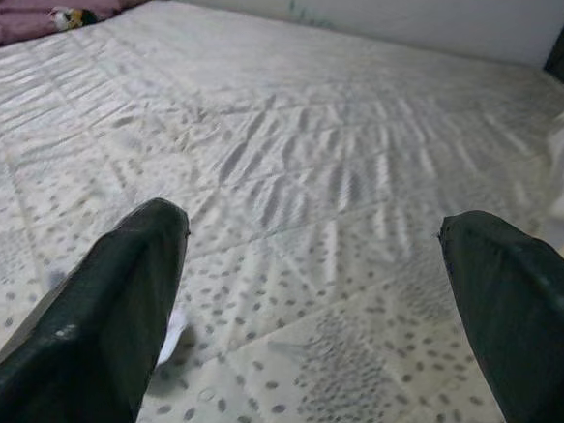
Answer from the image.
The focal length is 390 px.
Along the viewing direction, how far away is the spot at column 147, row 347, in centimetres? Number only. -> 7.7
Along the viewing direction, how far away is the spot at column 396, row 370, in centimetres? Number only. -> 30.7
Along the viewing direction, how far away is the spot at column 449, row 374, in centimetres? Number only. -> 31.2
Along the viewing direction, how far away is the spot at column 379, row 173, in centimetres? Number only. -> 56.9
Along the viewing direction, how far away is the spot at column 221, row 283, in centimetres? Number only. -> 35.6
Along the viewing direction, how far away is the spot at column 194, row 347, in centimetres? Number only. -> 29.9
